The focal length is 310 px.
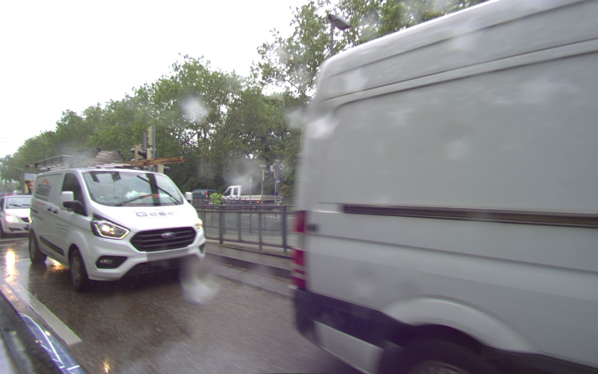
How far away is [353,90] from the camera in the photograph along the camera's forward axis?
212 centimetres

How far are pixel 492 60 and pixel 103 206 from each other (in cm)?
502

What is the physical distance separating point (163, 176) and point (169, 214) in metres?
1.53

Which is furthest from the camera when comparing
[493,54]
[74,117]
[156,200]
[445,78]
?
[74,117]

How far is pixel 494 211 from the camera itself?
5.02ft

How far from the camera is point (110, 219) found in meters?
4.46

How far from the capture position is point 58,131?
64.6 metres

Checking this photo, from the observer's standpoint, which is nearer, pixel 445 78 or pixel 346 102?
pixel 445 78

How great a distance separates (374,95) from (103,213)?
4.22 m

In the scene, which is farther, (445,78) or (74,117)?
(74,117)

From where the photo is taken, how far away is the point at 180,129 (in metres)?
46.8

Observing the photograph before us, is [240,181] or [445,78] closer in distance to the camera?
[445,78]

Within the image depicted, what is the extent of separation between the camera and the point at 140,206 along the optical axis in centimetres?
499

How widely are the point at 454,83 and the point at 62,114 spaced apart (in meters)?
81.8

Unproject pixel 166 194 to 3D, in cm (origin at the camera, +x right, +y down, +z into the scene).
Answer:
(-235, 15, 570)

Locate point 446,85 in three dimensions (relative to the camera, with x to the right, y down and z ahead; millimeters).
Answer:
(871, -555, 1775)

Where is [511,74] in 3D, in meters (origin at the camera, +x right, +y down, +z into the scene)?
(1.10, -0.55, 1.58)

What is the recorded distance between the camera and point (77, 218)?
4736mm

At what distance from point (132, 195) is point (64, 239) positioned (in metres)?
1.23

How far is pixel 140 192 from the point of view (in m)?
5.54

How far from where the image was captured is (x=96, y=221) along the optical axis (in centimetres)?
453

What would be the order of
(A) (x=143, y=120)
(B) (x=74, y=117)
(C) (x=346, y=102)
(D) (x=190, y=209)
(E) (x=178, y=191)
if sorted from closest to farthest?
(C) (x=346, y=102)
(D) (x=190, y=209)
(E) (x=178, y=191)
(A) (x=143, y=120)
(B) (x=74, y=117)

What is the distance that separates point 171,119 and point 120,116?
1230 centimetres
